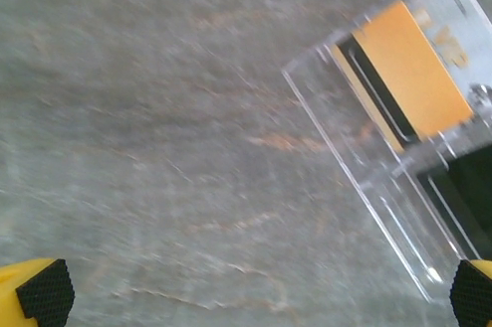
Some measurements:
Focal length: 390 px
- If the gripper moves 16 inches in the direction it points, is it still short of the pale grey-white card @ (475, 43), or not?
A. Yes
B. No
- B. No
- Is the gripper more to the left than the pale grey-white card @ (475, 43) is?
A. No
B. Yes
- B. Yes
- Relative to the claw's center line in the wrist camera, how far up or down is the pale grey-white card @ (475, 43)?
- 0.7 inches up
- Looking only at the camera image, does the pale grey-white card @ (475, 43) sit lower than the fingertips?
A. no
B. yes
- A. no
